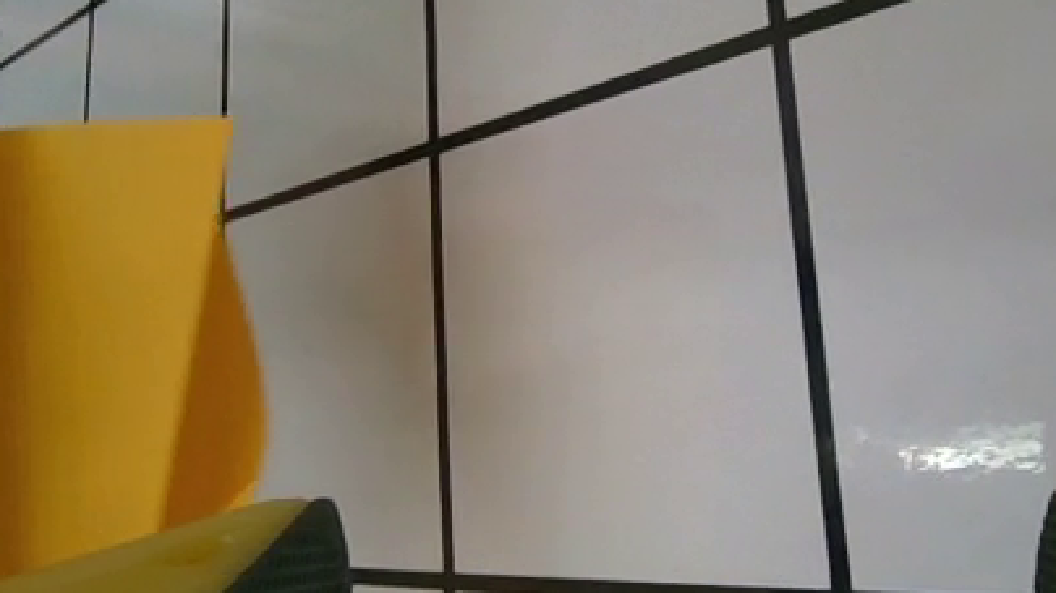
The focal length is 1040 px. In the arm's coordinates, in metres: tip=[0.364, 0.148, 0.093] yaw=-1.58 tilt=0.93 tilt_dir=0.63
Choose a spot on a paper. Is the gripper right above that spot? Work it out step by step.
Paper: pixel (45, 343)
Going straight down, the gripper lands at: (1027, 490)
Offset right in the picture ≈ -0.133 m
Offset up in the picture ≈ 0.025 m
Picture right, in the arm's axes = (cos(yaw), sin(yaw)) = (cos(-1.58), sin(-1.58)) = (-0.009, -1.000)
Picture up, in the arm's axes = (-sin(yaw), cos(yaw)) = (1.000, -0.009)
Move = offset right × picture right + offset up × picture up = -0.133 × (-0.009, -1.000) + 0.025 × (1.000, -0.009) = (0.026, 0.133) m
Goal = tip + move = (0.364, 0.148) + (0.026, 0.133) = (0.390, 0.281) m
Length of the move = √(0.026² + 0.133²) = 0.136 m
Lined up (within 0.02 m)? 0.136 ≥ 0.02, so no
